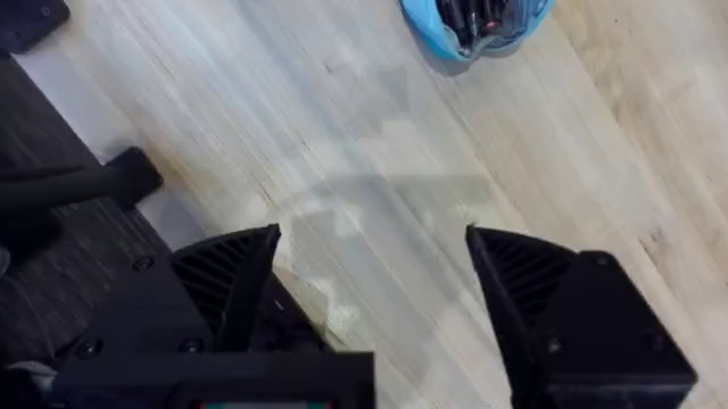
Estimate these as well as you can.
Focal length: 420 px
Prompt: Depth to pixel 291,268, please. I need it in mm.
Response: 435 mm

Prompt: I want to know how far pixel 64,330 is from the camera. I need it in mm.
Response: 1214 mm

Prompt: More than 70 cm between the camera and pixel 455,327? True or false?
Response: false

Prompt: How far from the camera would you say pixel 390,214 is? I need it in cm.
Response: 43.2 cm

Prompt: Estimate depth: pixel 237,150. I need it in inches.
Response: 16.4 in

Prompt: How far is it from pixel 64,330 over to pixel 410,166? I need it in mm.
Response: 1290 mm

